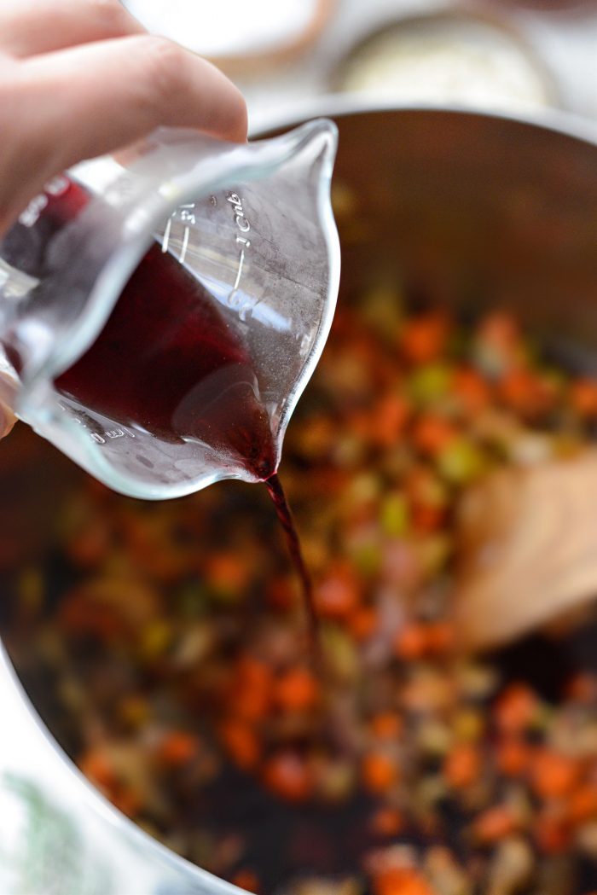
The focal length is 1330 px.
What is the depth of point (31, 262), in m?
0.193
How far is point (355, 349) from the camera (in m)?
0.323
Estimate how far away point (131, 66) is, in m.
0.192
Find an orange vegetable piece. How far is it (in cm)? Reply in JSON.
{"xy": [288, 777], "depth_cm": 29.3}
